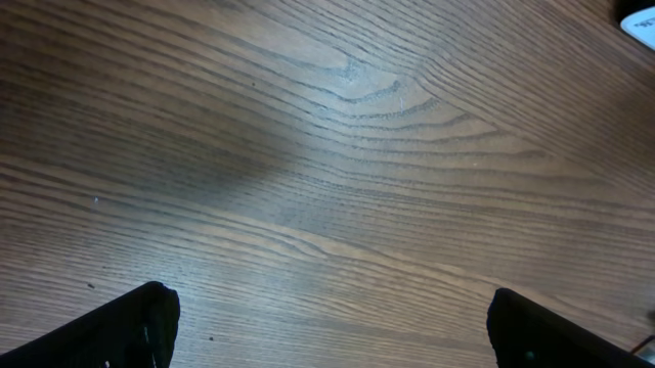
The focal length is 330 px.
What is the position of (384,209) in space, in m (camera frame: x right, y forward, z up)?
(0.042, 0.252, -0.018)

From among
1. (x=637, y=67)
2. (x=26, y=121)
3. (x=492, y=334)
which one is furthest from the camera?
(x=637, y=67)

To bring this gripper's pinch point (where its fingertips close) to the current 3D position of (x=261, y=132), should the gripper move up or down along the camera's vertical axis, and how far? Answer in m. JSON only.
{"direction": "up", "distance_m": 0.067}

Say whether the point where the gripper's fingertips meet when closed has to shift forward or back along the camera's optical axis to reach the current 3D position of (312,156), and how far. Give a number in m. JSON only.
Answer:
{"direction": "forward", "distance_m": 0.130}

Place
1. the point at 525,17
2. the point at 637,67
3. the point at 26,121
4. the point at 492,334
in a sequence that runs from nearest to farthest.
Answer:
the point at 492,334
the point at 26,121
the point at 525,17
the point at 637,67

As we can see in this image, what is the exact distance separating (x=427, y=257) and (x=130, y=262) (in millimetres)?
221

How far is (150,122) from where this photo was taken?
0.637 ft

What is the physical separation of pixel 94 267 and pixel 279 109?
15.7 cm

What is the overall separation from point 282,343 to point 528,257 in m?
0.234

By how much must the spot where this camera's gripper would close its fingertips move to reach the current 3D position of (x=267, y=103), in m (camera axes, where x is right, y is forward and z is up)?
(-0.037, 0.112, 0.084)

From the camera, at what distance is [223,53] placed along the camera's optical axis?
192 mm

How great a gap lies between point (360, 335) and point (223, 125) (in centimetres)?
20.8

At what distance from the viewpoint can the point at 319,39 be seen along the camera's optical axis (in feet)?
0.662

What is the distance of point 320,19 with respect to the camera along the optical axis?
199 millimetres

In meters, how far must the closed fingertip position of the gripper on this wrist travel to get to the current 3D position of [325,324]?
0.197

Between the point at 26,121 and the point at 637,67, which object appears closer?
the point at 26,121

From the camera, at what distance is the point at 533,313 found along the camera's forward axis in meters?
0.076

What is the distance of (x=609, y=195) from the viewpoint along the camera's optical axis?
306 millimetres

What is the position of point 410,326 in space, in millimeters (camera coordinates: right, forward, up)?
(74, 298, -128)

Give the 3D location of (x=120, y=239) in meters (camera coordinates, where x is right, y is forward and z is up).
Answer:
(-0.134, 0.212, -0.035)

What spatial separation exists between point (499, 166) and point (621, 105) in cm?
12.0

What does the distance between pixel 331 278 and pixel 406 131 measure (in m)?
0.126

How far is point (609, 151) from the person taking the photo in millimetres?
289

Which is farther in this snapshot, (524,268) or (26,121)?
(524,268)

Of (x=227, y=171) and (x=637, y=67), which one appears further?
(x=637, y=67)

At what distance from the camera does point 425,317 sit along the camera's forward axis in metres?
0.299

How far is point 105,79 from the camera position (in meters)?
0.182
